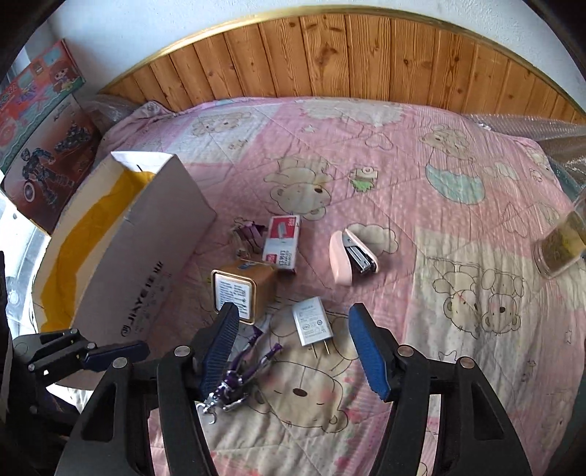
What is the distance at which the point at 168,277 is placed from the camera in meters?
0.242

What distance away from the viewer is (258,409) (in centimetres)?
16.5

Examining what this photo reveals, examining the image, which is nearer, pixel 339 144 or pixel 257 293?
pixel 257 293

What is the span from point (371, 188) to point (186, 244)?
237 mm

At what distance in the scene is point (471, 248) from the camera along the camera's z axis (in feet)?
0.614

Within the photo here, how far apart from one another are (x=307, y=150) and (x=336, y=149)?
44 mm

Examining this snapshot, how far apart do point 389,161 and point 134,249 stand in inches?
12.78

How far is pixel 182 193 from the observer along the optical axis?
0.748ft

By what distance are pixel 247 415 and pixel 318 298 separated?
5.28 inches

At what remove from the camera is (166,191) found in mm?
209

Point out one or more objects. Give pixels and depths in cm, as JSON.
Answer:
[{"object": "bed", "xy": [421, 165], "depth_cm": 25.1}, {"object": "charger", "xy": [312, 326], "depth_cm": 18.7}]

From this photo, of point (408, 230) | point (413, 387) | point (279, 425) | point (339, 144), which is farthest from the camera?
point (339, 144)

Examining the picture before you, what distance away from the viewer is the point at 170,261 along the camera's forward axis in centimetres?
24.0

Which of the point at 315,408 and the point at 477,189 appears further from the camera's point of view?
the point at 477,189

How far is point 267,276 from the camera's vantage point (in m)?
0.193

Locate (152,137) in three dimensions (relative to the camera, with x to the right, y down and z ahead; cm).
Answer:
(-39.1, -30.8, 48.3)

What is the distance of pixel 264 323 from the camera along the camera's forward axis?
204 millimetres

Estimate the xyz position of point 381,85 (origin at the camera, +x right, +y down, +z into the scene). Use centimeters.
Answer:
(19.2, -34.3, 35.2)
